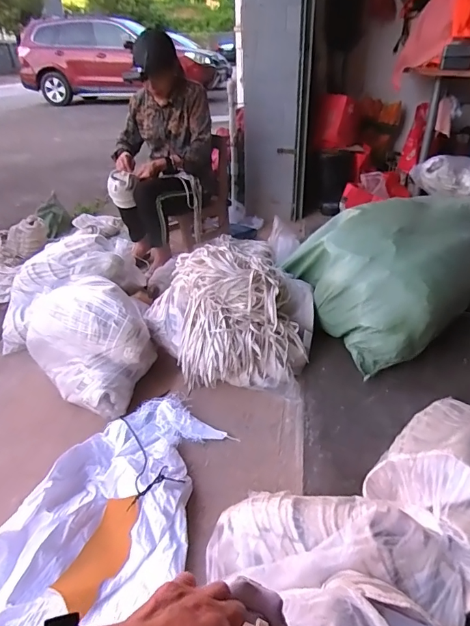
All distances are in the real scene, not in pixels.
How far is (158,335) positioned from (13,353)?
0.676 meters

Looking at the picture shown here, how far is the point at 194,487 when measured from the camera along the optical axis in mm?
1029

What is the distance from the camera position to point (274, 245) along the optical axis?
6.906ft

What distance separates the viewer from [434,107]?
96.97 inches

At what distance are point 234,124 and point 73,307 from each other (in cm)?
163.8

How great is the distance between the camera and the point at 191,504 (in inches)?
38.92

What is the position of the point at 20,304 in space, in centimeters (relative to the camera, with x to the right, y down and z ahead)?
(-82.2, -3.2, 162.7)

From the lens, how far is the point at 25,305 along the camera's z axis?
63.01 inches

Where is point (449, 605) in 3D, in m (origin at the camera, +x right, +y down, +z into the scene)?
(0.335, 0.458, 0.665)

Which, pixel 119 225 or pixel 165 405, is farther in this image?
pixel 119 225

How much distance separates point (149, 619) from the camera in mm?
297

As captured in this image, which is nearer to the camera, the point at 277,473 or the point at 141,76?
the point at 277,473

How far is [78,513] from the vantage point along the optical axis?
948 mm

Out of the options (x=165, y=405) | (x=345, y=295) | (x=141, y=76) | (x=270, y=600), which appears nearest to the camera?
(x=270, y=600)

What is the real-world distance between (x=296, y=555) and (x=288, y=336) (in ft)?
2.323

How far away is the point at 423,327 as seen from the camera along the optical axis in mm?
1276

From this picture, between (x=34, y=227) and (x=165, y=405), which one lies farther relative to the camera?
(x=34, y=227)

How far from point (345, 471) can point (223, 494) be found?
0.997 ft

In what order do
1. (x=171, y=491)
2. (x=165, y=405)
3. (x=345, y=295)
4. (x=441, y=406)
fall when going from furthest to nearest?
1. (x=345, y=295)
2. (x=165, y=405)
3. (x=441, y=406)
4. (x=171, y=491)

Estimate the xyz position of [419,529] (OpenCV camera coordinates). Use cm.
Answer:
(31.3, 36.9, 72.3)

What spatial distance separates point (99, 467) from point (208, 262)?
0.683 m

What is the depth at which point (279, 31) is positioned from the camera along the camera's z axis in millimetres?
2145

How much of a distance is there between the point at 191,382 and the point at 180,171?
1091 millimetres
